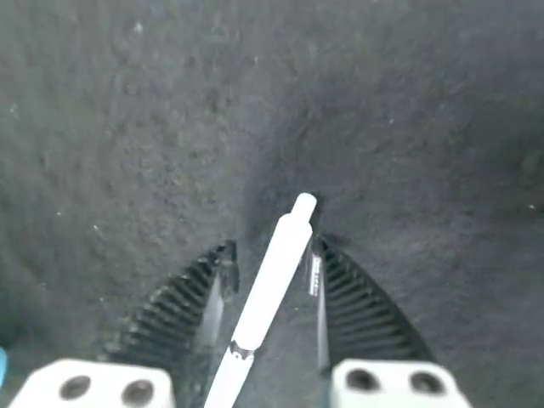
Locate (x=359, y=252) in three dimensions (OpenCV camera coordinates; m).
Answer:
(0.028, 0.016, 0.129)

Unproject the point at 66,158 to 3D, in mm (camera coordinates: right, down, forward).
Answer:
(-65, -14, 119)

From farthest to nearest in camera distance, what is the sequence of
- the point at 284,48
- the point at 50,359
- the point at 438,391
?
the point at 50,359, the point at 284,48, the point at 438,391

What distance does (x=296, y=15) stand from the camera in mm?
97

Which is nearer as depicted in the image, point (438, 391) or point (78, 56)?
point (438, 391)

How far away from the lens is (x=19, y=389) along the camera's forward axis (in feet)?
0.567

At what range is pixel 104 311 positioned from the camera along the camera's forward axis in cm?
14.8

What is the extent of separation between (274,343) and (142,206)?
2.96 inches

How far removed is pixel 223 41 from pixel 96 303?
0.108m

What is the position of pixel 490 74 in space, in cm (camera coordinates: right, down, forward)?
(5.6, -3.4, 10.2)

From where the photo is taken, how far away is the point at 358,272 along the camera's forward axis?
11.2 cm

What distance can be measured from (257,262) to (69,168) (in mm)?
67

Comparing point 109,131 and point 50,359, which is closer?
point 109,131

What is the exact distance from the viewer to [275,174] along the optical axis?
118 millimetres

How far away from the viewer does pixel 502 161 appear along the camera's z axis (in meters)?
0.112

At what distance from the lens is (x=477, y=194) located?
117 millimetres

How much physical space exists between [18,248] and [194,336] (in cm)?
8.7

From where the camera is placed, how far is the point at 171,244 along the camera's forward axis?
13.2 centimetres

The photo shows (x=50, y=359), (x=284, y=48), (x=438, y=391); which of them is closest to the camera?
(x=438, y=391)

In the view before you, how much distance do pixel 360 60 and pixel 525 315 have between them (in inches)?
4.33

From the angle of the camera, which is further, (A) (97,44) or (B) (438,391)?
(A) (97,44)

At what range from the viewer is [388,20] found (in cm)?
9.7
